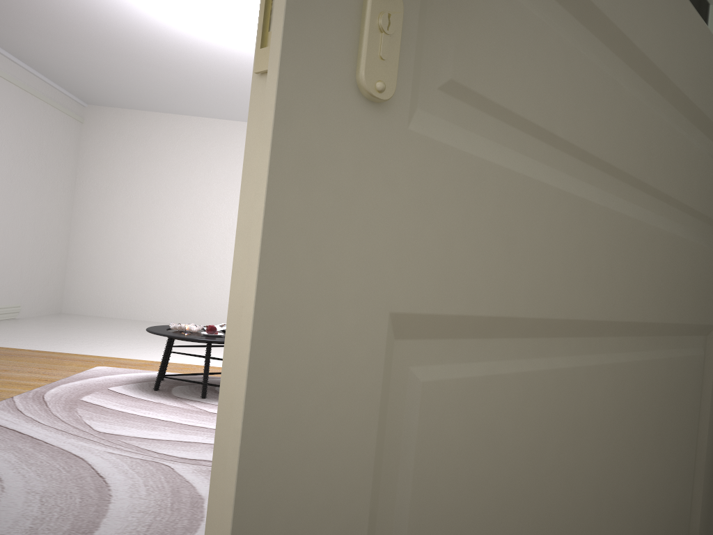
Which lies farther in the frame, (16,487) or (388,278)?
(16,487)

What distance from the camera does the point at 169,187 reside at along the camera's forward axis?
9511 mm

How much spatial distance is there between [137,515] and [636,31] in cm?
235

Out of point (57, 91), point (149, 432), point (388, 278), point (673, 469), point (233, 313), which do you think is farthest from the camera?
point (57, 91)

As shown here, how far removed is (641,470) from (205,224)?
9.28 meters

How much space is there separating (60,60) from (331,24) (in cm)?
830

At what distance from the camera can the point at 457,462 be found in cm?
49

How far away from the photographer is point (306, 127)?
1.14ft

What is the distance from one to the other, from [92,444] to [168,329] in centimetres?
172

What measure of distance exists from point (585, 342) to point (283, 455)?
1.42 ft

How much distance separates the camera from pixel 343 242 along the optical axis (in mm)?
376

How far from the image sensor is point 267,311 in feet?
1.10

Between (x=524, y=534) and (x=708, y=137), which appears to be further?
(x=708, y=137)

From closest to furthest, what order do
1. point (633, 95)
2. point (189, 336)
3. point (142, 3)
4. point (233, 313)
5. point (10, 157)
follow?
point (233, 313), point (633, 95), point (189, 336), point (142, 3), point (10, 157)

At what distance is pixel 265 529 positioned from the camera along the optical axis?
1.13ft

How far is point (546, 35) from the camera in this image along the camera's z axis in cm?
56

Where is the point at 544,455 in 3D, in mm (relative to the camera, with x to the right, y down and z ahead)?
(161, 185, 610)

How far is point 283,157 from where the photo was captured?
1.11ft

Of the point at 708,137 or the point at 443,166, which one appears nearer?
the point at 443,166

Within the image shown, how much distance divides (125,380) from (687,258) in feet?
15.3

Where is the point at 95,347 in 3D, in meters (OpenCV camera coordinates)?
(-2.95, 0.82, 6.35)

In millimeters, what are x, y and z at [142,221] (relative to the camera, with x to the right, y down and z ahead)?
(-3672, -712, 9484)

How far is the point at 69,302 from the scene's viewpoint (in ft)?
30.9
